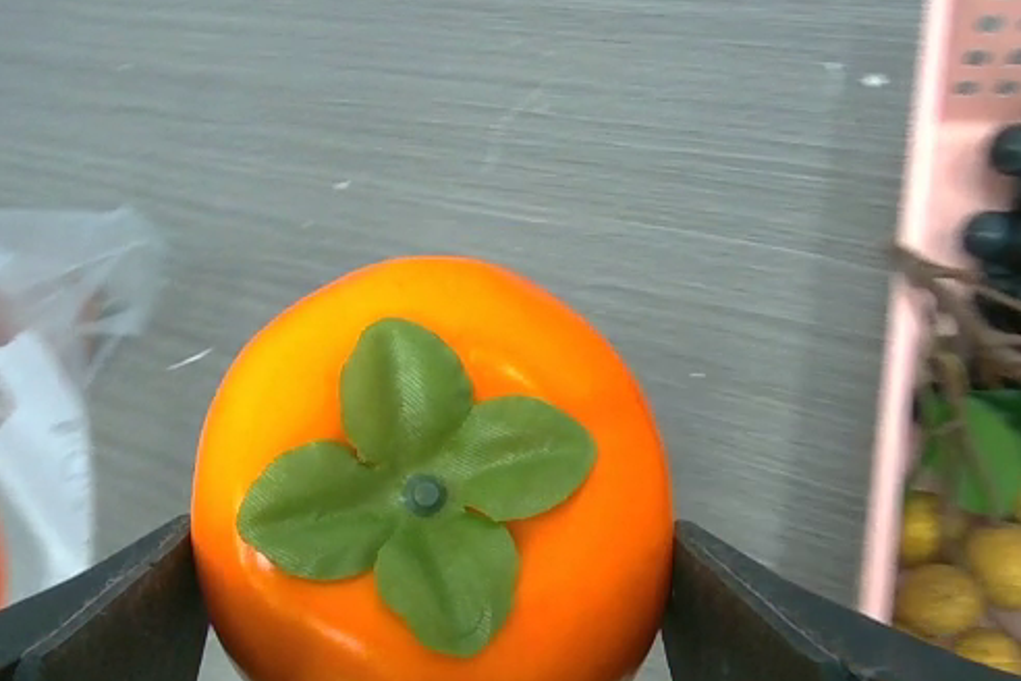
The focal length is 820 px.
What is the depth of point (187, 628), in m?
0.133
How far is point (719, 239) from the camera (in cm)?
36.5
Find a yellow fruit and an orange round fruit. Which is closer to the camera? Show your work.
Yellow fruit: pixel (1011, 559), depth ≈ 24.3 cm
Orange round fruit: pixel (436, 501), depth ≈ 11.7 cm
Compare the depths: 11.7 < 24.3
Closer: orange round fruit
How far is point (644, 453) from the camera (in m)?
0.128
